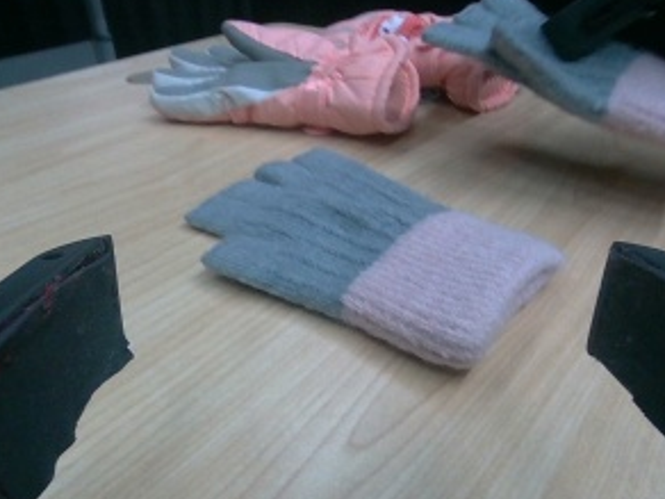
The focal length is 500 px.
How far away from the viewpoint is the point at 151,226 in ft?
0.800

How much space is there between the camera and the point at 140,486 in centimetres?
13.5

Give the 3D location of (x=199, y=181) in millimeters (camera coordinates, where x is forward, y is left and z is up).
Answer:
(285, 78, 40)

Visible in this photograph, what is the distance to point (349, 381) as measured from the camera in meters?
0.165

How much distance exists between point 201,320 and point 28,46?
1376 mm

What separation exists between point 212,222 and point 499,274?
0.132 metres

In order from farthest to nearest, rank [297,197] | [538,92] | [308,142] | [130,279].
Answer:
[308,142] > [538,92] > [297,197] > [130,279]

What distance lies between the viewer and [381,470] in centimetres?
14.0

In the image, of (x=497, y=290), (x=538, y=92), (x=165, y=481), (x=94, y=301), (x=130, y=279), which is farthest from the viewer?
(x=538, y=92)

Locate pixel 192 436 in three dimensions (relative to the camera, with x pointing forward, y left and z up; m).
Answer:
(0.148, 0.042, -0.056)

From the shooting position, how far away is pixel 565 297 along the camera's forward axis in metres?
0.199

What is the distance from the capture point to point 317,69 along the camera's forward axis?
12.94 inches

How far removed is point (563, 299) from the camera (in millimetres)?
198

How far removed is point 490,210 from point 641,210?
74 millimetres

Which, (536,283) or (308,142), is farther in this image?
(308,142)

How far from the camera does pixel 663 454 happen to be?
5.69 inches

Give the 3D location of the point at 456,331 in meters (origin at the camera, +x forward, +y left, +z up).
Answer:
(0.161, -0.040, -0.026)

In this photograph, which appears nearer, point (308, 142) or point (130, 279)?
point (130, 279)

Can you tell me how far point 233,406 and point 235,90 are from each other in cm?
23.8

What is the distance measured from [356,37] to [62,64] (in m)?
1.102

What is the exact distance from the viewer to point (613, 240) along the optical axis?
232 mm

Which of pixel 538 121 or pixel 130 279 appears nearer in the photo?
pixel 130 279

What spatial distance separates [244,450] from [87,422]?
0.052 m
